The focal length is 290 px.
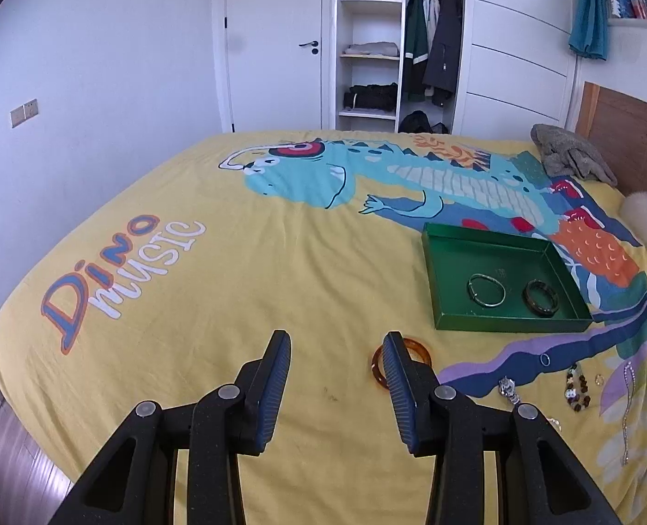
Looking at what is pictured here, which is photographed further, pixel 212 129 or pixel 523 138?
pixel 212 129

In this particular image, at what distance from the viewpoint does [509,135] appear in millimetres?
1285

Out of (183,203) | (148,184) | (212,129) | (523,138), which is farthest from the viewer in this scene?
(212,129)

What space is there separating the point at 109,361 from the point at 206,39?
8.197 feet

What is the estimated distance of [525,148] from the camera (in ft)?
3.10

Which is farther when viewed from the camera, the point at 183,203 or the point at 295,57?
the point at 295,57

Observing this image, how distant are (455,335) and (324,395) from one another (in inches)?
7.69

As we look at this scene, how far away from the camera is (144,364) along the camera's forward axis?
1.012 feet

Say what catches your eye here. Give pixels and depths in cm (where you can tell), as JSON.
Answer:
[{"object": "amber translucent bangle", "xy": [416, 347]}, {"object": "sparkling silver chain", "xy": [627, 411]}, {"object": "blue dinosaur", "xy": [299, 182], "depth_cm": 70.7}, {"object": "brown beaded bracelet", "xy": [577, 388]}, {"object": "thin silver bangle", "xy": [486, 291]}, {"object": "tiny thin ring", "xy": [545, 360]}]

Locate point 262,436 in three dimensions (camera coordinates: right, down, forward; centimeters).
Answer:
(-1.8, 4.9, 6.8)

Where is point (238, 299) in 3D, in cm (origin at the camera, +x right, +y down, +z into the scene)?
(-12.7, 5.5, 41.1)

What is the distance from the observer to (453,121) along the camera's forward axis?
1.36 metres

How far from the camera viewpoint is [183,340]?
0.35 metres

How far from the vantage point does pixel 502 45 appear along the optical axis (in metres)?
0.97

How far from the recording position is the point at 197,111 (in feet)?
6.30

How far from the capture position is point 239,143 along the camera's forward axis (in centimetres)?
105.1

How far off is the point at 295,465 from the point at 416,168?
789 mm

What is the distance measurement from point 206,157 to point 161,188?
0.25 m
